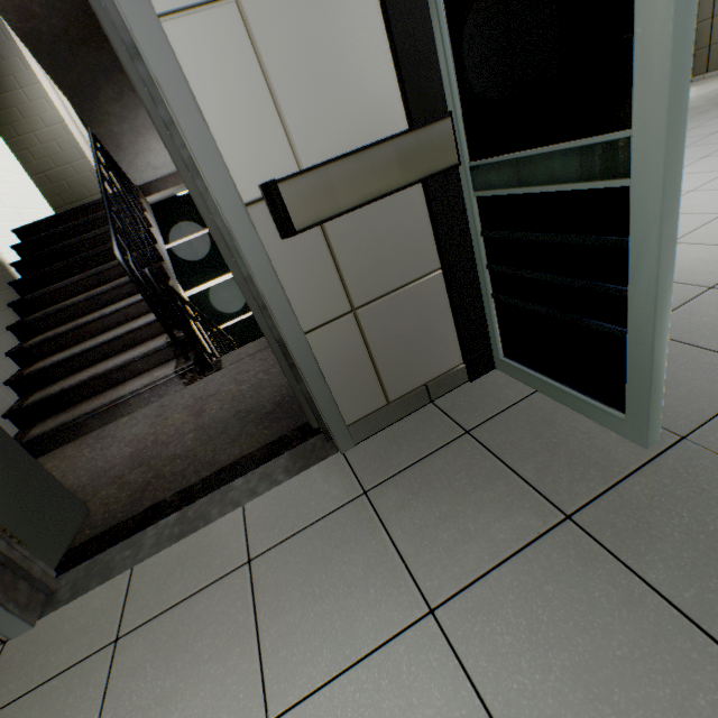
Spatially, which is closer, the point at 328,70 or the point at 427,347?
the point at 328,70

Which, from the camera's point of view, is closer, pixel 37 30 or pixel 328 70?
pixel 328 70

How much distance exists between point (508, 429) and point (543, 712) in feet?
2.86

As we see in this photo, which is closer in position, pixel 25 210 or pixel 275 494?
pixel 275 494

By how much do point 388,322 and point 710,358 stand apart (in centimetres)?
129

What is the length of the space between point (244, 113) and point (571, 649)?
1.71 m

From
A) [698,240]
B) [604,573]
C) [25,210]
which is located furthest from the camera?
[25,210]

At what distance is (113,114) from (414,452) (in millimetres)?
4376

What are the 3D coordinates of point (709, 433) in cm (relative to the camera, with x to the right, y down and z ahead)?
(115, 24, 118)

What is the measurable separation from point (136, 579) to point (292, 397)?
115 cm

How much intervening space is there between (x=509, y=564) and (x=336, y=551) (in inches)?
22.5

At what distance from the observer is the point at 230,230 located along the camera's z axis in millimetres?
1191

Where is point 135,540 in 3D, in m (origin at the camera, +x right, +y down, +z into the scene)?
(-1.03, 0.84, 1.66)

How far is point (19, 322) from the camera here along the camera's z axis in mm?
3412

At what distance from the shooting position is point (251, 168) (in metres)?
1.17

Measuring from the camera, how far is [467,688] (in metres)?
0.85

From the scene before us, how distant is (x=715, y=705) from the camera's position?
2.33 feet

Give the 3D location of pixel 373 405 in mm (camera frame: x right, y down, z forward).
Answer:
(66, 218, 1682)

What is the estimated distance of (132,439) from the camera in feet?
8.29

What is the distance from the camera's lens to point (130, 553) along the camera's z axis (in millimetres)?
1595

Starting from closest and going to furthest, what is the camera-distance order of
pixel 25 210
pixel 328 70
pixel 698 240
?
1. pixel 328 70
2. pixel 698 240
3. pixel 25 210

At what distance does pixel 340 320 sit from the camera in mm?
1473

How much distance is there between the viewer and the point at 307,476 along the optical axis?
1.63 metres
